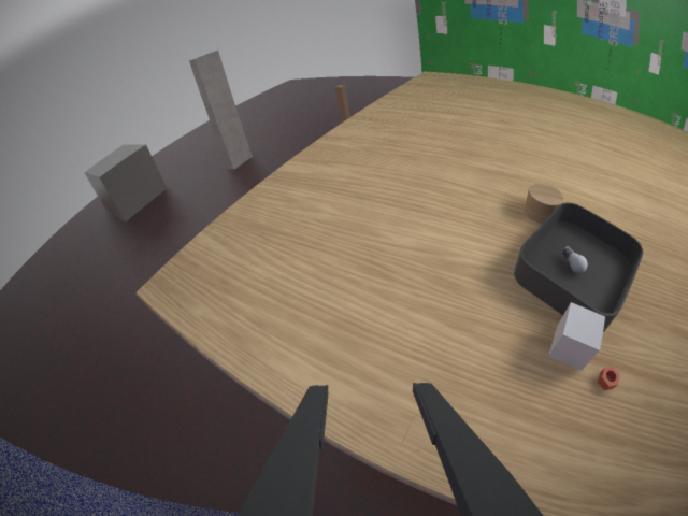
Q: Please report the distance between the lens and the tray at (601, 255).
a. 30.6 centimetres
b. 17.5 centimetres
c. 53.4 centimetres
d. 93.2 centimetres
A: a
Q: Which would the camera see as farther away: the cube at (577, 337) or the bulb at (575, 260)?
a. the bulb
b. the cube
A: a
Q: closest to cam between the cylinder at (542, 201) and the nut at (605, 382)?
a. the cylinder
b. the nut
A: b
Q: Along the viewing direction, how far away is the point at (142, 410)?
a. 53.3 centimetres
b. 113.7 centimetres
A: b
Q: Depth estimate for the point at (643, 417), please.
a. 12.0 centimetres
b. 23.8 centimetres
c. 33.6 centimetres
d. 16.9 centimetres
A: d
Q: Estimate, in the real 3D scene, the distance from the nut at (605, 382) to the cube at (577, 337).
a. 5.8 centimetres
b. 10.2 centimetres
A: a
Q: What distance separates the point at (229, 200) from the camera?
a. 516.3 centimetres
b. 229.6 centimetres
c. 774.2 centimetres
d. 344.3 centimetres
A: b
